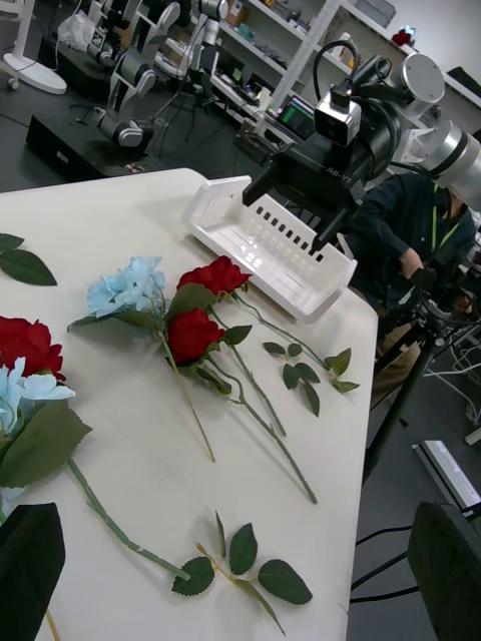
The velvety rose at (187, 337): how wide in centimetres? No need to be exact.

7 cm

For this image, determine the depth of the velvety rose at (187, 337). In centimetres, please. No need to be exact.

54 cm

Measure how far the thin green stem at (248, 373) and the velvety rose at (187, 337) are from each other. In centimetres, please. No need to be exact.

14 cm

